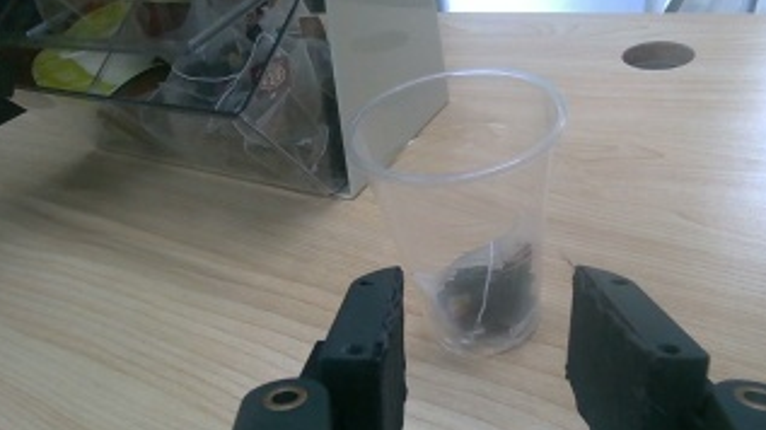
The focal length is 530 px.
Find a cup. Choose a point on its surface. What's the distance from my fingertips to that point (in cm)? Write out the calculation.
Where the fingertips would meet: at (485, 310), depth: about 11.2 cm
Cup: at (467, 136), depth: about 20.6 cm
Ahead = object depth - fingertip depth = 20.6 - 11.2 = 9.4 cm
Right of the fingertips: about 0.1 cm
Down from the fingertips: about -6.3 cm
Straight-line distance = sqrt(ahead^2 + right^2 + down^2) = sqrt(9.4^2 + 0.1^2 + (-6.3)^2) = 11.3 cm
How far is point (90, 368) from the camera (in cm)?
24.3
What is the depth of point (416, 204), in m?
0.157
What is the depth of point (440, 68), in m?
0.362
